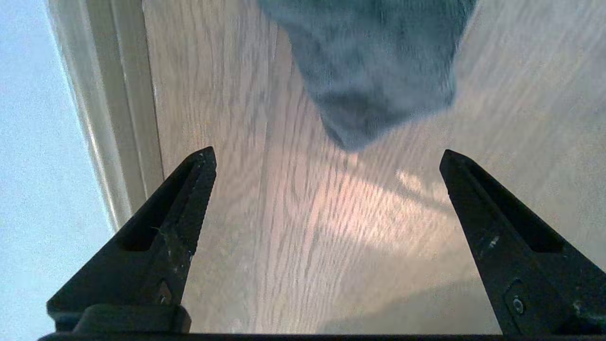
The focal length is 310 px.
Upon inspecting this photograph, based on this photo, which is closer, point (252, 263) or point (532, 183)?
point (532, 183)

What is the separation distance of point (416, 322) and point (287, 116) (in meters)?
0.352

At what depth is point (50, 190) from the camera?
0.802 feet

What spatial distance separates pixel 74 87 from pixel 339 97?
0.207 metres

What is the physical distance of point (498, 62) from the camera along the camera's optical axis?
23.0 centimetres

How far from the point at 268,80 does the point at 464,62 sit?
0.533ft

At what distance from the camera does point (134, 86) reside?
28.5 centimetres

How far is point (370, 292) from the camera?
42.7cm

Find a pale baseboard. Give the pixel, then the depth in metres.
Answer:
(113, 118), 0.273 metres

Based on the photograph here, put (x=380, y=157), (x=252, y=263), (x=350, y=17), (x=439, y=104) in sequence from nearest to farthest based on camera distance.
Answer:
(x=350, y=17)
(x=439, y=104)
(x=380, y=157)
(x=252, y=263)

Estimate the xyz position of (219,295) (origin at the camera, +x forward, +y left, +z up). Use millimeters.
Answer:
(526, 145, -207)

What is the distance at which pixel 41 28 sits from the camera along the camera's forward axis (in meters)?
0.201

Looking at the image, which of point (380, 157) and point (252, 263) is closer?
point (380, 157)

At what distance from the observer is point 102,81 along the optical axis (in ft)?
0.815

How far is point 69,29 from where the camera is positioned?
215 mm

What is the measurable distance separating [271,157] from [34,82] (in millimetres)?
199

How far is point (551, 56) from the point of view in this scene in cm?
22.0

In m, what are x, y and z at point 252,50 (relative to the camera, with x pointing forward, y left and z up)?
(0.269, 0.046, 0.109)
